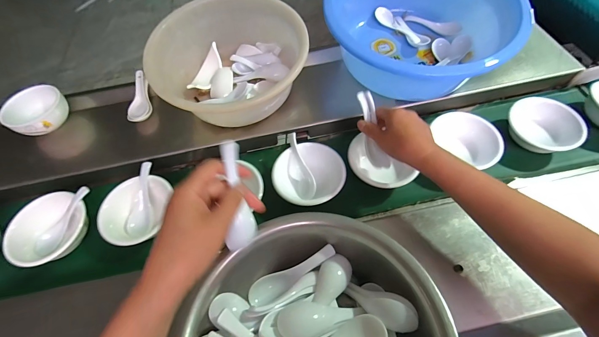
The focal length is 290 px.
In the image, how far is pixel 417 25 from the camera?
61.7 cm

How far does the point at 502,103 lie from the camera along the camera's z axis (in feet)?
1.847

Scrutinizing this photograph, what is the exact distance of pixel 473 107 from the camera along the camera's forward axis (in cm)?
56.7

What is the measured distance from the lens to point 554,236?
0.273m

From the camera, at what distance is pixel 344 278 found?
13.27 inches

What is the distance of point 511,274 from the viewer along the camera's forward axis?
0.375m

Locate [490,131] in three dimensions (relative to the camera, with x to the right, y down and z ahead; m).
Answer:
(0.318, -0.062, 0.484)

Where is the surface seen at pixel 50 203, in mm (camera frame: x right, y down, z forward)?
(-418, 59, 489)

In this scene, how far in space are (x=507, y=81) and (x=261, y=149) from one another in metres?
0.488

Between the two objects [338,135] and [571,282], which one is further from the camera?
[338,135]

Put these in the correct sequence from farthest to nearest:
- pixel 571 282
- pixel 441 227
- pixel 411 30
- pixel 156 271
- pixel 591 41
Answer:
pixel 591 41, pixel 411 30, pixel 441 227, pixel 571 282, pixel 156 271

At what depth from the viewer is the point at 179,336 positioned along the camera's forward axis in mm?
278

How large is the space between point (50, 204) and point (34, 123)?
0.148 m

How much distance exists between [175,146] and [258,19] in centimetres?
28.7

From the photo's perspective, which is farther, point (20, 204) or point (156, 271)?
point (20, 204)

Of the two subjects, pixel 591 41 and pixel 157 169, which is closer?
pixel 157 169

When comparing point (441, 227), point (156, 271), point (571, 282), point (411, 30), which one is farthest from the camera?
point (411, 30)

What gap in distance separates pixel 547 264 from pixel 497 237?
0.048 m

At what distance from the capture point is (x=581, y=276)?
25.9 centimetres

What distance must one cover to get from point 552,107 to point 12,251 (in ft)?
2.926

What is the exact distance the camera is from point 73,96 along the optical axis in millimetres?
584

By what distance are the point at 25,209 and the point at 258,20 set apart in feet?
1.671

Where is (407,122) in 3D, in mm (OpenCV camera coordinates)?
(142, -60, 383)
